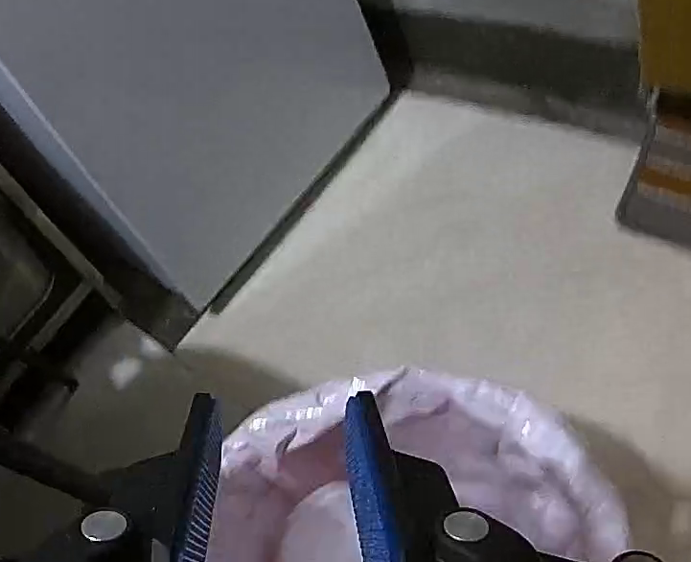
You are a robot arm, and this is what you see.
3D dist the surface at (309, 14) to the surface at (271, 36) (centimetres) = 7.8
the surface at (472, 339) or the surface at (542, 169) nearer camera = surface at (472, 339)
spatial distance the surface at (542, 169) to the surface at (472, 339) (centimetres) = 29.1
